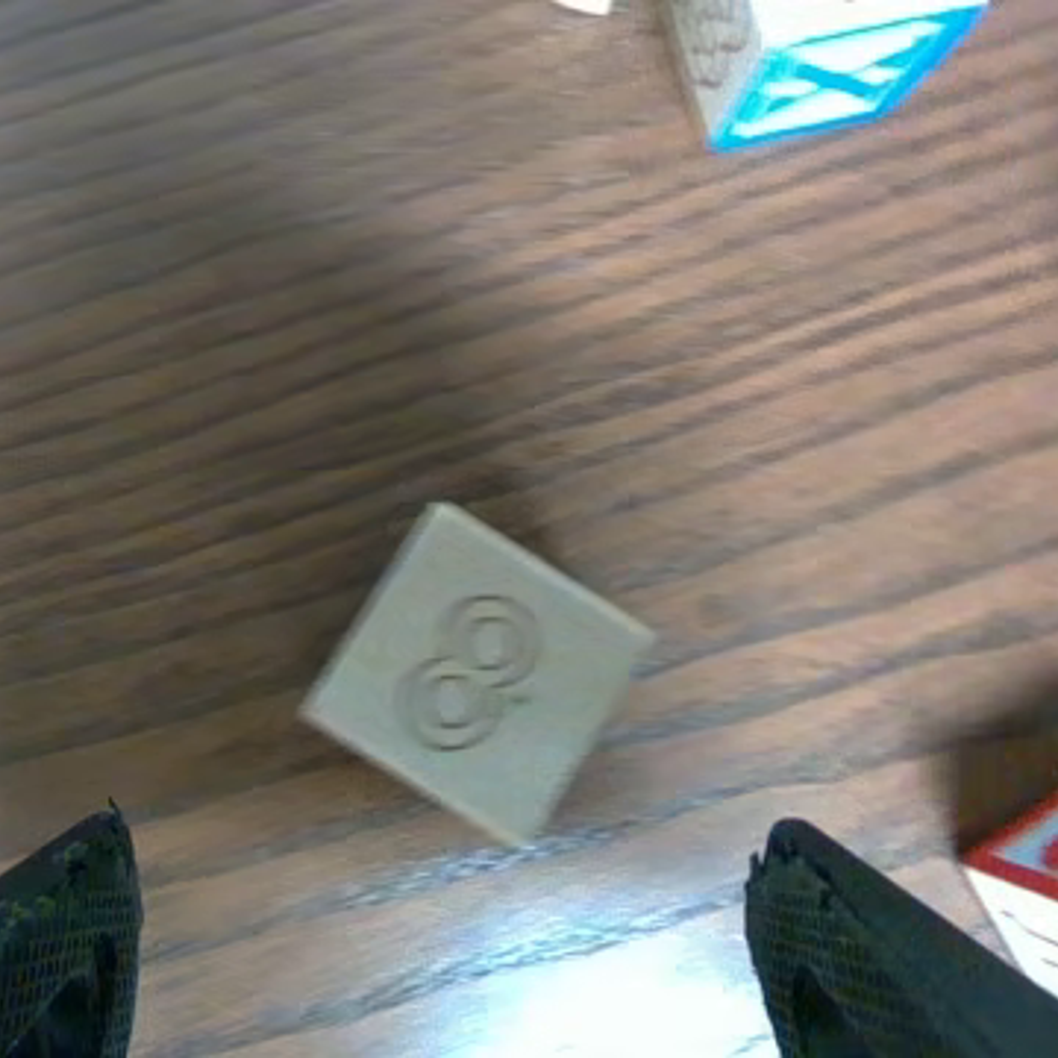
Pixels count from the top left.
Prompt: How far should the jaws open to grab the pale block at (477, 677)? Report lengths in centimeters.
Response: ~3.0 centimeters

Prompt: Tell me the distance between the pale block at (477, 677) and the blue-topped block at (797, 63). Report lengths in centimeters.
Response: ~9.5 centimeters

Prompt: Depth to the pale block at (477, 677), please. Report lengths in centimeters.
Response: ~11.0 centimeters

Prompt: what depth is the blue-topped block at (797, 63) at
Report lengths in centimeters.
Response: ~13.1 centimeters

